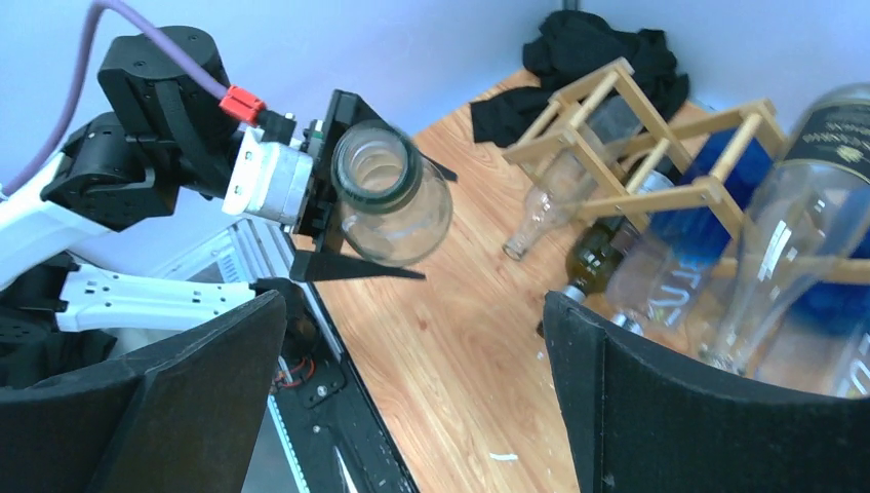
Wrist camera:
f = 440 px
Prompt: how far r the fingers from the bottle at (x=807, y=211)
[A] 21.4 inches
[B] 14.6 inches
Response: [B]

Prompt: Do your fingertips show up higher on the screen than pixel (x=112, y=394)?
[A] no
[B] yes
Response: [B]

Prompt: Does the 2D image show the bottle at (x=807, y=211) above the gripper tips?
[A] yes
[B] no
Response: [A]

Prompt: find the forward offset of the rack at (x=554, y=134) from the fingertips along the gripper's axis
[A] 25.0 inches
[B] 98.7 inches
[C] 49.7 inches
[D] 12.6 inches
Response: [D]

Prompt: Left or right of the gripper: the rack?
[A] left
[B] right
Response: [B]

